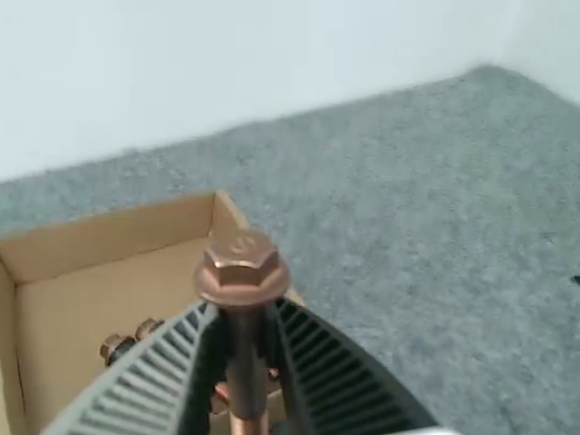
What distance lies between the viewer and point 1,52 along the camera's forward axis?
0.40 m

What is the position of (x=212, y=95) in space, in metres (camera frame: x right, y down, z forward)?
(-0.078, -0.122, 0.503)

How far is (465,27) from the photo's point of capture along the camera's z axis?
1.988 ft

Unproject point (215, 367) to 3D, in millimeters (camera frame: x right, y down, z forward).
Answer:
(-16, 32, 107)

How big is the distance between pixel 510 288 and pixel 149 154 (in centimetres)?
33.0

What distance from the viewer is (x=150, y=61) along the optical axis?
1.490 ft

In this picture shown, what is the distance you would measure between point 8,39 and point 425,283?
0.37 m

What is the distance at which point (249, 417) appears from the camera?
0.446 feet

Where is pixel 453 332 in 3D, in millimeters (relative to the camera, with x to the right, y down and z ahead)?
(112, 78, 343)

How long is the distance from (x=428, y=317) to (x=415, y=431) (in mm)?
286

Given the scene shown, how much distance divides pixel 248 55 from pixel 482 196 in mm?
258

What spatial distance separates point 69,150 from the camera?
466 millimetres

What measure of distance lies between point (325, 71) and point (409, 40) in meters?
0.11

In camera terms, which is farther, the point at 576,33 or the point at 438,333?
the point at 576,33

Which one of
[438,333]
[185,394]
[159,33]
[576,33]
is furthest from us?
[576,33]

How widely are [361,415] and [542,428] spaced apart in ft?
0.87

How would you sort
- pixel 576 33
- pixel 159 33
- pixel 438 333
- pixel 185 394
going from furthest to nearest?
pixel 576 33 > pixel 159 33 > pixel 438 333 > pixel 185 394

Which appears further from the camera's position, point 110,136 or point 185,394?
point 110,136

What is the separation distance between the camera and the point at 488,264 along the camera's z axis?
390 millimetres

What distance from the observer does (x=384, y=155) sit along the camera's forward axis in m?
0.49

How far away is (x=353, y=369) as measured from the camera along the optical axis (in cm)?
9.4

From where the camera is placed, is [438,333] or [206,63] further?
[206,63]

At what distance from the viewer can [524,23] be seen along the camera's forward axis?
0.64 metres
